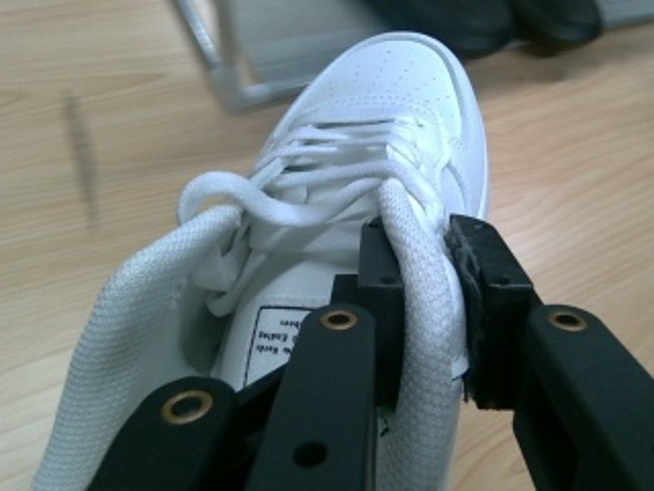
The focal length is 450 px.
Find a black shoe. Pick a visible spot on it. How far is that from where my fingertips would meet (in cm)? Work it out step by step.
Where the fingertips would meet: pixel (419, 253), depth ≈ 11.2 cm
Black shoe: pixel (471, 25), depth ≈ 30.1 cm
Ahead = object depth − fingertip depth = 30.1 − 11.2 = 18.9 cm
Right of the fingertips ≈ 5.2 cm
Down from the fingertips ≈ -15.2 cm
Distance = √(ahead² + right² + down²) = √(18.9² + 5.2² + (-15.2)²) = 24.8 cm
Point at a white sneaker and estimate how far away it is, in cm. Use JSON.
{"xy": [375, 148], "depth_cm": 13.7}
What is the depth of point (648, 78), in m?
0.391
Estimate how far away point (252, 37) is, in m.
0.292
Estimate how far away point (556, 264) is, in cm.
27.0
